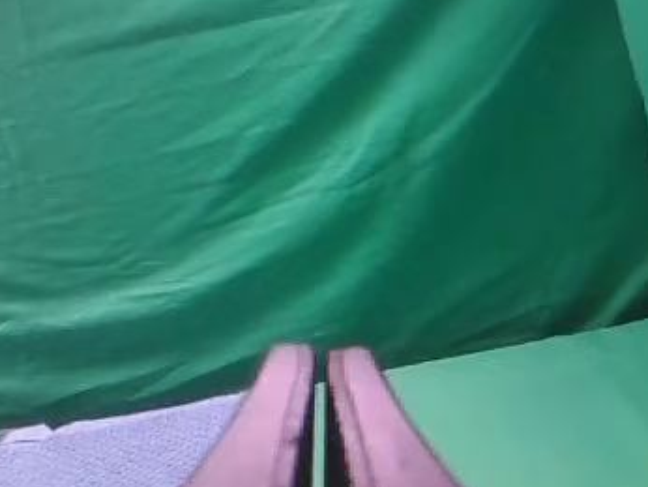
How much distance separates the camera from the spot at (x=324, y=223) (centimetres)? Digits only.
73.1
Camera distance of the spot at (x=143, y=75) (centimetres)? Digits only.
69.5
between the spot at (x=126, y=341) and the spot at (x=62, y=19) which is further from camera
spot at (x=126, y=341)
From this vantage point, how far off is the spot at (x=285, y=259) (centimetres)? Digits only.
74.5
